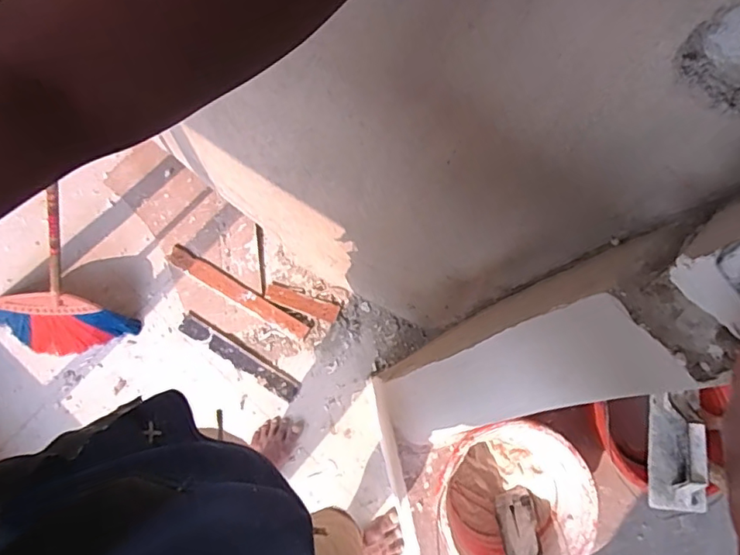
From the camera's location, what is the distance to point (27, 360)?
1.348m

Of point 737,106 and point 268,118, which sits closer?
point 737,106

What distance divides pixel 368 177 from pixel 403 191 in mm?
53

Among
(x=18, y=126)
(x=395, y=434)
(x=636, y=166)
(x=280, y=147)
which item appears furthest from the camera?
(x=395, y=434)

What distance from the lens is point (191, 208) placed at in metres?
1.433

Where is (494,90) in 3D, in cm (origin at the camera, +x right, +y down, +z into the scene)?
(9.8, -14.8, 41.1)

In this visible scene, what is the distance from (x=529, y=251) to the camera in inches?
25.37

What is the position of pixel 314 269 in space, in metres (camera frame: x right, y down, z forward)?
(-0.143, -0.023, 1.396)

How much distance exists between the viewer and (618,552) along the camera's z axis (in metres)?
1.130

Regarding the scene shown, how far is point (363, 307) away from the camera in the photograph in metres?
1.418

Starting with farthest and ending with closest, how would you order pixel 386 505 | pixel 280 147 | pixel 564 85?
pixel 386 505 > pixel 280 147 > pixel 564 85

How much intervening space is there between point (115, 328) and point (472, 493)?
0.943 metres

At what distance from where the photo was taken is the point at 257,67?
0.225 m

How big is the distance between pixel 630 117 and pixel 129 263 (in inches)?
52.92

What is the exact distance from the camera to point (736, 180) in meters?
0.359

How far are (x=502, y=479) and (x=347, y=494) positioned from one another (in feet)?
1.605

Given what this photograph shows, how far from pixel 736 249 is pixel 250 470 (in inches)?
19.72

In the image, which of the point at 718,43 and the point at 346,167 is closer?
the point at 718,43

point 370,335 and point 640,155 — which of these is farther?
point 370,335

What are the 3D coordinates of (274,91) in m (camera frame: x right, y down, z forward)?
(-0.108, -0.212, 0.597)

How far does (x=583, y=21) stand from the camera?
312mm

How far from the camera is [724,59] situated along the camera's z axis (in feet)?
1.008

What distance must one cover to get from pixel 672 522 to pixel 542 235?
2.825ft
